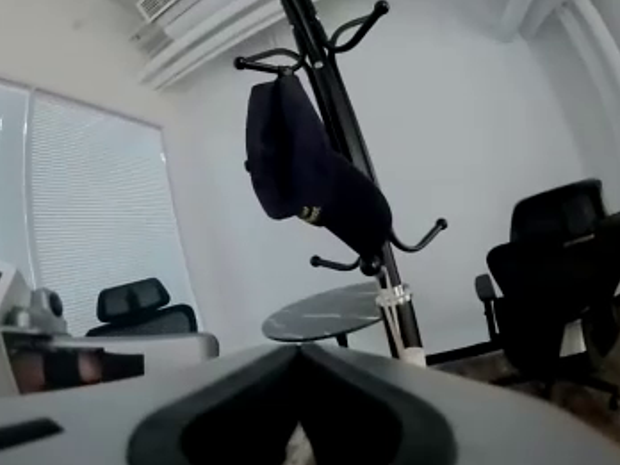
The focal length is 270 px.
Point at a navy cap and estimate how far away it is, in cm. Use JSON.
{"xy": [305, 177], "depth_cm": 31.6}
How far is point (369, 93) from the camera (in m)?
1.739
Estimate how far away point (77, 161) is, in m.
1.462
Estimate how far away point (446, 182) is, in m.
1.542
